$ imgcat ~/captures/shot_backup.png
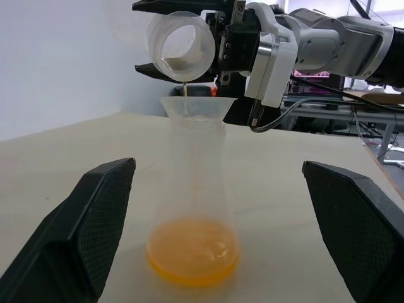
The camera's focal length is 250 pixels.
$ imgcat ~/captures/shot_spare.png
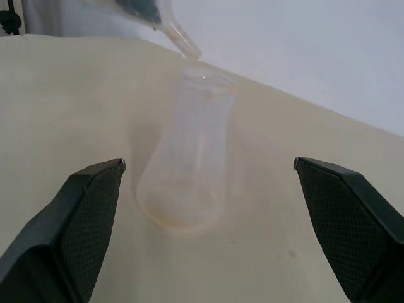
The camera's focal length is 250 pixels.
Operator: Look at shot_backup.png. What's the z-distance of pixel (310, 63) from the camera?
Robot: approximately 26.4 centimetres
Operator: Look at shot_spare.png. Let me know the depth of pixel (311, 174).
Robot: approximately 8.8 centimetres
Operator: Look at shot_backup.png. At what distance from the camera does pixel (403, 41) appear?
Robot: approximately 25.8 centimetres
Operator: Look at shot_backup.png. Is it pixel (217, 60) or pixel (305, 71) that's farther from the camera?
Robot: pixel (305, 71)
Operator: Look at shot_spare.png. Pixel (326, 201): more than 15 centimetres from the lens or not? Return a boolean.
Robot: false
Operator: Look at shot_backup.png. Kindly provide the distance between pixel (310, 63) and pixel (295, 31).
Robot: approximately 3.9 centimetres
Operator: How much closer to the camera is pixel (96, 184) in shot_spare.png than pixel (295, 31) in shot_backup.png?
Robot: 17.2 centimetres
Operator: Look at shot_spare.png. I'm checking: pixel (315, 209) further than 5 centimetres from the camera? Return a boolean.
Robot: true
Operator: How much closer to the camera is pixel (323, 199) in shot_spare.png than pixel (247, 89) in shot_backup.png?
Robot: 11.0 centimetres
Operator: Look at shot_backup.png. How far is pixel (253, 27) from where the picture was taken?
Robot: approximately 20.8 centimetres
